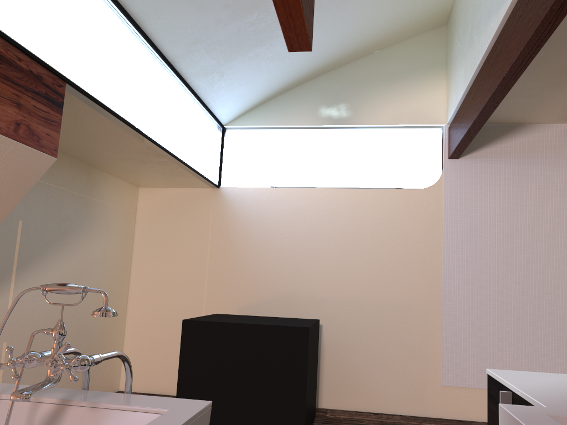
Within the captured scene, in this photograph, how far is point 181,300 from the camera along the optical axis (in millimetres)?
4524

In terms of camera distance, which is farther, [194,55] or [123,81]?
[194,55]

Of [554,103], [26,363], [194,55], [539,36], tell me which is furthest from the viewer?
[554,103]

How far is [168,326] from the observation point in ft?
14.8

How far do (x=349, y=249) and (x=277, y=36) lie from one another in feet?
6.12

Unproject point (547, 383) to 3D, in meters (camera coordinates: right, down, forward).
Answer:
(0.58, 0.34, 1.08)

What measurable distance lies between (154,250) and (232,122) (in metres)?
1.43

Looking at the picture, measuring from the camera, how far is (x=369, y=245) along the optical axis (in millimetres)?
4315

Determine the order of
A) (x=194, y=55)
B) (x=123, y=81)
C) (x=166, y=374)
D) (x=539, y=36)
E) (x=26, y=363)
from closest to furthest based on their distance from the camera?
(x=26, y=363), (x=539, y=36), (x=123, y=81), (x=194, y=55), (x=166, y=374)

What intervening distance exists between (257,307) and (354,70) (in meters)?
2.38

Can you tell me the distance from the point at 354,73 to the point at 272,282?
2097 millimetres

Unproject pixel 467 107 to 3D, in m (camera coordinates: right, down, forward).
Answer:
(1.34, -0.91, 3.56)

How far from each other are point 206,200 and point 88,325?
59.3 inches

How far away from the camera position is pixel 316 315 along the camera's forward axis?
432 cm

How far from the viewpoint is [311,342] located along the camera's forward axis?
3379 mm

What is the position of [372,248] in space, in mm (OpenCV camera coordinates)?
(781, 146, 4310)

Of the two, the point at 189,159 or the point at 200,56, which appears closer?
the point at 200,56

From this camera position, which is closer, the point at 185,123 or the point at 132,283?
the point at 185,123

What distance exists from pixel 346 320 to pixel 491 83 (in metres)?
2.25

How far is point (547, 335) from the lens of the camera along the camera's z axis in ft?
13.1

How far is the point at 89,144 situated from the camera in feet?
10.8

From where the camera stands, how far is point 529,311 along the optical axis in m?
4.04

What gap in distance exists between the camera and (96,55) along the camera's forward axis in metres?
2.57
